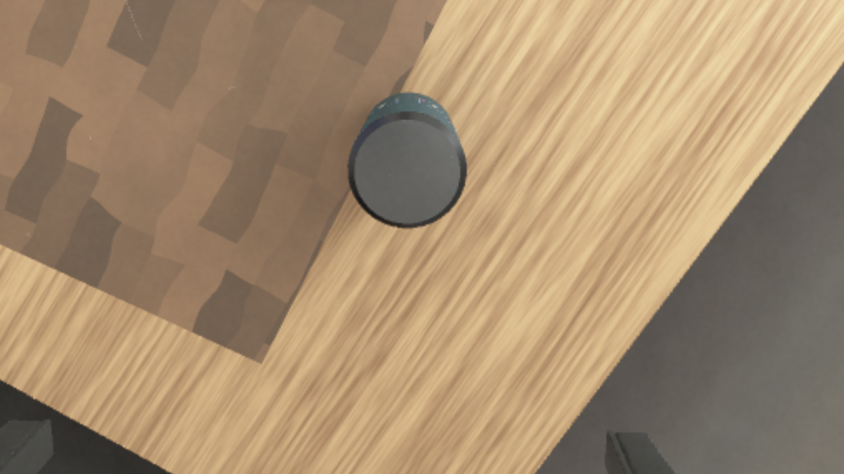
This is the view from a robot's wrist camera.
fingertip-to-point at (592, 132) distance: 40 centimeters
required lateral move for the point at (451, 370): right
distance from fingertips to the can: 25 centimeters
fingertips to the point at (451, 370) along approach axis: 37 centimeters
